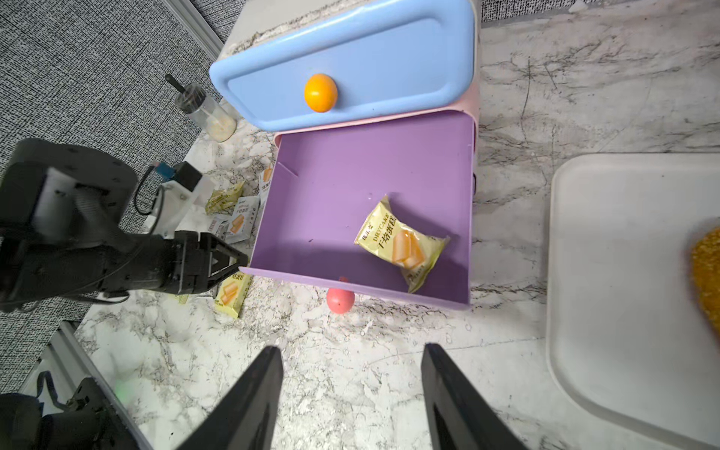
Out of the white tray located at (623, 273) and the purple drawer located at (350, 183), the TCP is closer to the purple drawer.
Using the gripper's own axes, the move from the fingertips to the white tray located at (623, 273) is 23.5 cm right, 5.0 cm down and 11.5 cm forward.
